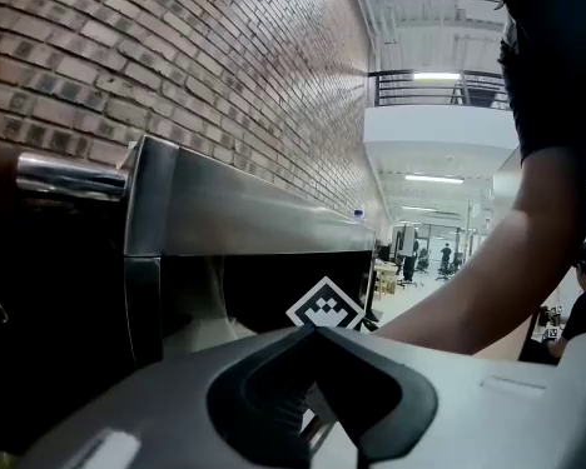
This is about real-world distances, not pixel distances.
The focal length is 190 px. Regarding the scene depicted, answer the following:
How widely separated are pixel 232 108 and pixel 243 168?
9.98 inches

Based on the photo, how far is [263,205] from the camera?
20.0 centimetres

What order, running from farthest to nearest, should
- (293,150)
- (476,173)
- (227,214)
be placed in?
1. (476,173)
2. (293,150)
3. (227,214)

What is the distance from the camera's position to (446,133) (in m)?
1.91

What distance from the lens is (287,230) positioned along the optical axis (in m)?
0.24

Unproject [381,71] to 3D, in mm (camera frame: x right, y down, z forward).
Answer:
(1463, -2881, 2478)

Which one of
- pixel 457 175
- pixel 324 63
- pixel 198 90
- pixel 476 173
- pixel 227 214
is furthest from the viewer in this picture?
pixel 457 175

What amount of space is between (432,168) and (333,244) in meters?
3.63

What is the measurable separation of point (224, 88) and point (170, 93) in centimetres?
23.7

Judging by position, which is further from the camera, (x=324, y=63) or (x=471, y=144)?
(x=471, y=144)

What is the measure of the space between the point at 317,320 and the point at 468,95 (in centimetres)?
376.1

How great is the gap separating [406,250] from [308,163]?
159.90 inches

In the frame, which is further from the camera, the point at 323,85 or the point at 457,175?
the point at 457,175

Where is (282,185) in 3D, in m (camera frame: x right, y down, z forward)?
(-0.062, -0.273, 1.038)

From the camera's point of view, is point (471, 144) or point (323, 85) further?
point (471, 144)

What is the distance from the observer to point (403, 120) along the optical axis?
220.7cm

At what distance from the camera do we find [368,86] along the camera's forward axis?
2606mm

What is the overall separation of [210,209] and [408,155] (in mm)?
3356

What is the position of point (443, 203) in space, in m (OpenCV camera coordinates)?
(3.841, -0.828, 3.928)

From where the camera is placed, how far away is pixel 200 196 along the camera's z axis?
14.2cm

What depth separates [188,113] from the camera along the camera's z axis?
535mm

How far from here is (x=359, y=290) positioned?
72.2 centimetres

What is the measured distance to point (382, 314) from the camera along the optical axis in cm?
260.4
